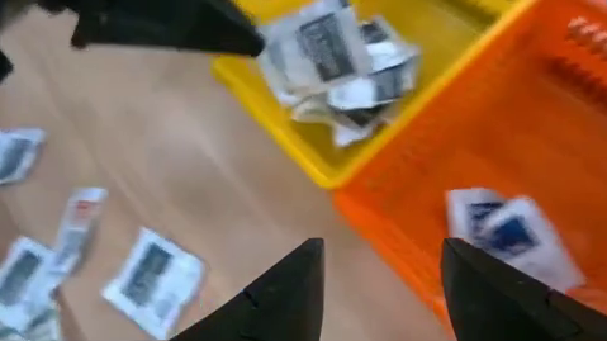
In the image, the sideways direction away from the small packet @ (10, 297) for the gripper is right.
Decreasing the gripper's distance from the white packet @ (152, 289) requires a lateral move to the left.
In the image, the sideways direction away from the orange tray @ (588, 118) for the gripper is left.
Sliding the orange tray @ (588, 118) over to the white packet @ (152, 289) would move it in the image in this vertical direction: down.
